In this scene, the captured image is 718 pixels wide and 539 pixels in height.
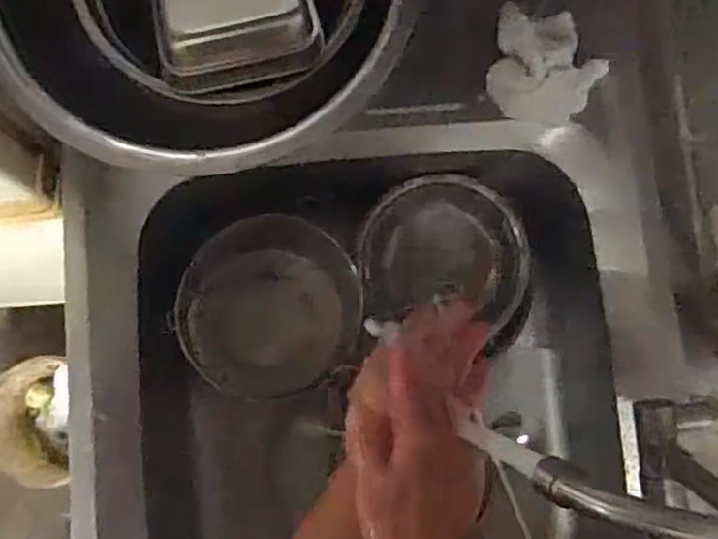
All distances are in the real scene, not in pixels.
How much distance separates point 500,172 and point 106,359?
1.388 ft

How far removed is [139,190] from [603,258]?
407mm

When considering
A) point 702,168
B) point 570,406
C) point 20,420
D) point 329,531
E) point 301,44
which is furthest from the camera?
point 20,420

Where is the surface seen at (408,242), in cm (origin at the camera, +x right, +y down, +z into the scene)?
(5.0, -2.7, 74.6)

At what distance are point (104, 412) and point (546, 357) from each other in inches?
17.06

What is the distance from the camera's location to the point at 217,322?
29.05 inches

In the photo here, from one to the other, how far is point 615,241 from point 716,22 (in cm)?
18.8

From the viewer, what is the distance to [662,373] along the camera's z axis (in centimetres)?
60.4

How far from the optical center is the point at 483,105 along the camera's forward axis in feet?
2.109

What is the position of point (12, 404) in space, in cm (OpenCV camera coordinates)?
(-60.3, 23.5, 127.3)

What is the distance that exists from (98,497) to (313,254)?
313mm

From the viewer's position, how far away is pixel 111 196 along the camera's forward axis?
0.622 metres

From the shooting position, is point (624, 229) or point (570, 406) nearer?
point (624, 229)

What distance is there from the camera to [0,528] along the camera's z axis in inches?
53.34

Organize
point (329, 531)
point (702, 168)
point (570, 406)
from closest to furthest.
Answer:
point (329, 531), point (702, 168), point (570, 406)

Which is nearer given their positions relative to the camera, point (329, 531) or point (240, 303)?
point (329, 531)

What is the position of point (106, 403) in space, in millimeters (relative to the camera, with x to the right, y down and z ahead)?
(-209, 111, 606)

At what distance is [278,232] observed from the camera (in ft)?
2.465

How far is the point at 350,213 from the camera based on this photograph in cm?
76.7

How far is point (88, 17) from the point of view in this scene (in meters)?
0.582

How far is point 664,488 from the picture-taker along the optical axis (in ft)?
1.680

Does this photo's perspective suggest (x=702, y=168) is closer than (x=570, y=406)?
Yes

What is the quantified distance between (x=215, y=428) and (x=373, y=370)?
11.44 inches
